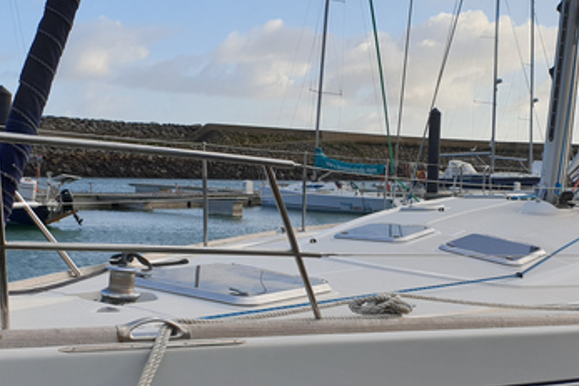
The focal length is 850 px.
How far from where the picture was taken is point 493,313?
3688 mm

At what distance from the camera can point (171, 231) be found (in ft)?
77.3

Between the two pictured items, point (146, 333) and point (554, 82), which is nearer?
point (146, 333)

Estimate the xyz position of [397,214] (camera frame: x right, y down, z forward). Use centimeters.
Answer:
(78, 16, 606)

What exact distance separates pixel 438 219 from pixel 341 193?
25.8 metres

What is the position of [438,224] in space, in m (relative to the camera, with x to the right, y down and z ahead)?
(1.01, 0.22, 5.73)

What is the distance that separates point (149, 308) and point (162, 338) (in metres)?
0.89

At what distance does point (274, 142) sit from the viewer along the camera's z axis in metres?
49.4

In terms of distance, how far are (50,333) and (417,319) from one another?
1.39 meters

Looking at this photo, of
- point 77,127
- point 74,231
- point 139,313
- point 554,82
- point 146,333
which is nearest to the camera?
point 146,333

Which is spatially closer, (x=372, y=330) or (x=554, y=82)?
(x=372, y=330)

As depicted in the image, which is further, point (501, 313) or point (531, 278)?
point (531, 278)

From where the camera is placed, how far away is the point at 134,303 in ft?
12.1

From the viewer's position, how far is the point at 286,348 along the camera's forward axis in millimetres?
2954

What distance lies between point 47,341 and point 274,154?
30.4 meters

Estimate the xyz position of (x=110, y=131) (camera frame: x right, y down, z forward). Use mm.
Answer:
(-10519, -3650, 51875)

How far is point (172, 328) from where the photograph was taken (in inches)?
112

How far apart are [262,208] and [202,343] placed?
33090mm

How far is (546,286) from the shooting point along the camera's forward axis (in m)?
4.42

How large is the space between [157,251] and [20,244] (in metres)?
0.45

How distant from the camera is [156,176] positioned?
46.1 metres

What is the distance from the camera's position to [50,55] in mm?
4783

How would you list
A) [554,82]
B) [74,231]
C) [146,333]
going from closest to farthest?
1. [146,333]
2. [554,82]
3. [74,231]
